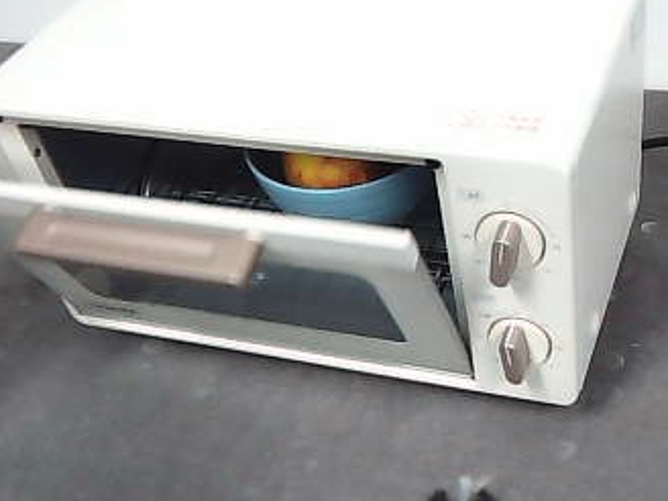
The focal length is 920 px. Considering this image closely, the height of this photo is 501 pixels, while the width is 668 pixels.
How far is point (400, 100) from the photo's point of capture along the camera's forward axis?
18.93 inches

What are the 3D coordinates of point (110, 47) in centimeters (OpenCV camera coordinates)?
(-12.9, -11.8, 58.3)

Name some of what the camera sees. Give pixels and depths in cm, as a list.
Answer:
- apple [330, 168]: 51.5 cm

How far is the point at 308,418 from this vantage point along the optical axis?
59.8 centimetres

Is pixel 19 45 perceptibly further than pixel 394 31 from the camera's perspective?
Yes

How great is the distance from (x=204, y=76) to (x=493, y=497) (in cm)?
29.1

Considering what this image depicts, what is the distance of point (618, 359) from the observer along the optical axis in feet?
1.915

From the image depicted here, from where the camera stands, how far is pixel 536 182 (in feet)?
1.409

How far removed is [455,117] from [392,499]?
229mm

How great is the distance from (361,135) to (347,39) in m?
0.101

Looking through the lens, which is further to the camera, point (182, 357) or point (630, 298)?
point (182, 357)

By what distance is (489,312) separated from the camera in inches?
19.71

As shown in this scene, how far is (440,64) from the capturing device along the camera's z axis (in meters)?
0.503

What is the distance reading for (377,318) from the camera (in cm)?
52.2

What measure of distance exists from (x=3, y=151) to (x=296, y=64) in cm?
18.2

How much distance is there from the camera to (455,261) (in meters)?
0.487

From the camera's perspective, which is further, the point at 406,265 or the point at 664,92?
the point at 664,92

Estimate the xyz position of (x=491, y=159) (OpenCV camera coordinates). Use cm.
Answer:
(7.4, -4.3, 43.3)
